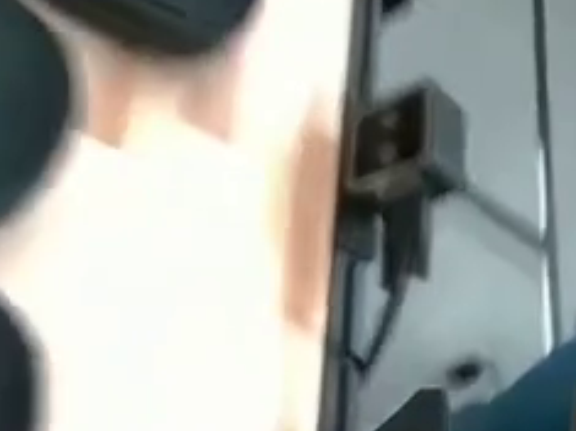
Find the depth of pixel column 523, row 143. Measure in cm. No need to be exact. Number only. 244
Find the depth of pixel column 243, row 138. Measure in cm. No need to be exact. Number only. 34
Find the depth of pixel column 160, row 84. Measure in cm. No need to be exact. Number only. 33
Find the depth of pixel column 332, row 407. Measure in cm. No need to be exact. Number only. 33
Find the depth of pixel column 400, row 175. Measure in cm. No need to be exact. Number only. 34
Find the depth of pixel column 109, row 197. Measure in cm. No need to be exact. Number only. 29
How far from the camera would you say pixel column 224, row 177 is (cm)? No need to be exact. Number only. 33
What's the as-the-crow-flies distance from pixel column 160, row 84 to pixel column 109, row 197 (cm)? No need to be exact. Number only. 6
